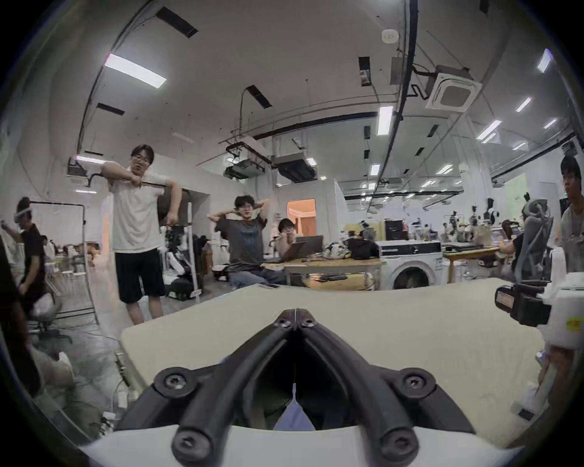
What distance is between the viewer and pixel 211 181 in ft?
15.950

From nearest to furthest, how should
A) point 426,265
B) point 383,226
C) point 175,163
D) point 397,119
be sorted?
1. point 426,265
2. point 397,119
3. point 175,163
4. point 383,226

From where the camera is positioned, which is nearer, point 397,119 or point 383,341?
point 383,341

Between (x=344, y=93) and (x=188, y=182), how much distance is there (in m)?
5.326

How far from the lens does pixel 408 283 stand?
1249 millimetres

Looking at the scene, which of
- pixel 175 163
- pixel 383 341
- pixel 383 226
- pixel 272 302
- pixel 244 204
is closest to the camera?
pixel 383 341

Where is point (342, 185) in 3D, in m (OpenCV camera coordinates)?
(2.579, -2.498, 8.402)

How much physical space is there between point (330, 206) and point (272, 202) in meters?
2.229

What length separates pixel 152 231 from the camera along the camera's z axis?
1107 millimetres

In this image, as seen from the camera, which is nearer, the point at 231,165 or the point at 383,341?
the point at 383,341

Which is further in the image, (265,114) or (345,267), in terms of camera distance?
(265,114)

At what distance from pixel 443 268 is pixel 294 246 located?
1379 millimetres

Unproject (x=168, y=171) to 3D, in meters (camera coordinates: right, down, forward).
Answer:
(-3.178, -1.617, 3.512)

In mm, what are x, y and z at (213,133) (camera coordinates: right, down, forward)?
(-3183, -4050, 5785)

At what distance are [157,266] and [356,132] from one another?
305.56 inches

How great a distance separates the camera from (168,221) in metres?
1.127

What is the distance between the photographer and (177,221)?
3.858ft

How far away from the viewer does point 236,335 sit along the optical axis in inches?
22.62

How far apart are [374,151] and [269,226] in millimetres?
6486

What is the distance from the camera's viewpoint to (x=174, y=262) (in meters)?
2.432

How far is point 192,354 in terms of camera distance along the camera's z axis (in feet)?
1.364

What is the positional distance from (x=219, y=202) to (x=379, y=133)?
16.411ft

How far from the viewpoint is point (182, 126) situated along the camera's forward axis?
4.848m
